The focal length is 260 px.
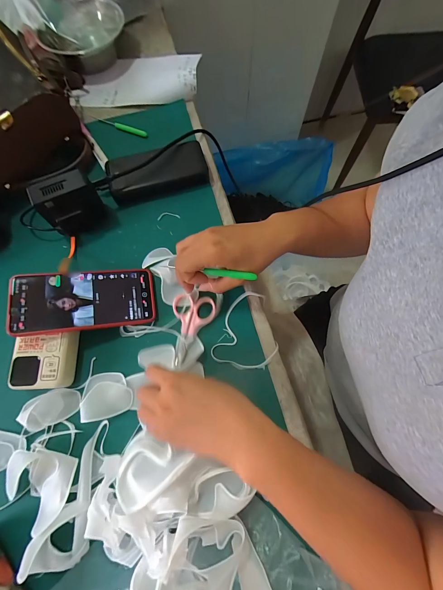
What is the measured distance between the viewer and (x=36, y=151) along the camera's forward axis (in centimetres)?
41.0

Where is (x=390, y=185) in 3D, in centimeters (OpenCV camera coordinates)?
(15.4, -10.0, 23.9)

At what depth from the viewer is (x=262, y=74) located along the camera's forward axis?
983 mm

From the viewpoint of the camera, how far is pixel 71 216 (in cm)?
36.7

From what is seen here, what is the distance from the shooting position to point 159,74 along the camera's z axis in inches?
18.46

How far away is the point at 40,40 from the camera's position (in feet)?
1.532

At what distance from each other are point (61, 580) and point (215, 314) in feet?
1.078

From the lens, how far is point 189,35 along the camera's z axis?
27.46 inches

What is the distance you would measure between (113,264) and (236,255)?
19.9cm

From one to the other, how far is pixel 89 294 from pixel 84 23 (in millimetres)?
564

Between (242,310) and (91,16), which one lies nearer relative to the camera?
(242,310)

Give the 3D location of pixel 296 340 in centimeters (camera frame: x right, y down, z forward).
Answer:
(13.2, 8.1, 46.5)

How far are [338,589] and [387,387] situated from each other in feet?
0.668

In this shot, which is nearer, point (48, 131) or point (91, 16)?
point (48, 131)

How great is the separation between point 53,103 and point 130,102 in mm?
147

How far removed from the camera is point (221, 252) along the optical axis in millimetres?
284

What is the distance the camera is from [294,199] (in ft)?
4.107

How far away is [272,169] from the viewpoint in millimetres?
1073

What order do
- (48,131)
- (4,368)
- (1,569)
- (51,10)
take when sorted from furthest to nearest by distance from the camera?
1. (51,10)
2. (48,131)
3. (4,368)
4. (1,569)

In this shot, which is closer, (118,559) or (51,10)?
(118,559)

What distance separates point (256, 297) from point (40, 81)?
46.4cm

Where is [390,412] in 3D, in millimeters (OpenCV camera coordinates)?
(144, 101, 223)

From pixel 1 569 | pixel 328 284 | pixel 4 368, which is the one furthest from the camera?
pixel 328 284
